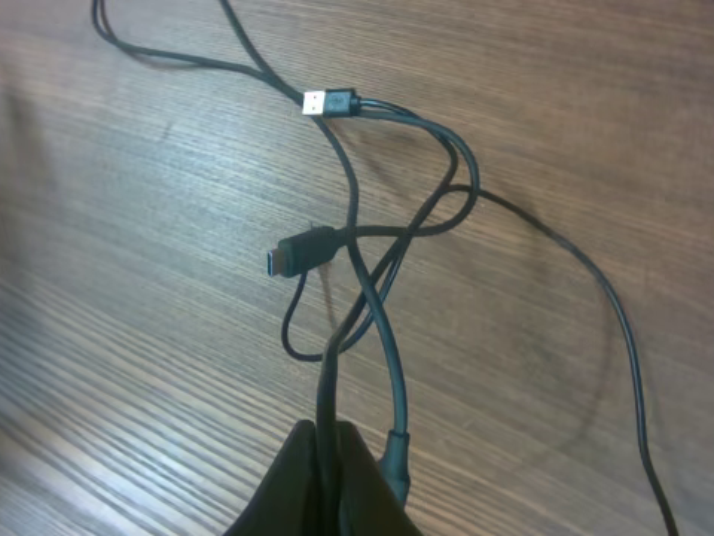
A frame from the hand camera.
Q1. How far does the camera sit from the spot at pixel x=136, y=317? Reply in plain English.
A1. The camera sees the spot at pixel x=136, y=317 at a depth of 317 millimeters.

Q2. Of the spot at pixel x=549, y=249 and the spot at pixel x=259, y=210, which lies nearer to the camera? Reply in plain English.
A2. Between the spot at pixel x=549, y=249 and the spot at pixel x=259, y=210, the lens is nearest to the spot at pixel x=549, y=249.

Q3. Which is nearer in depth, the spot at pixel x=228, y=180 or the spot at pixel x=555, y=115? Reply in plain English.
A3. Of the spot at pixel x=228, y=180 and the spot at pixel x=555, y=115, the camera is closer to the spot at pixel x=555, y=115.

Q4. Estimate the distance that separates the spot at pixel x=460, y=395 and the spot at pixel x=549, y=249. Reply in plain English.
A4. The distance separating the spot at pixel x=460, y=395 and the spot at pixel x=549, y=249 is roughly 91 millimeters.

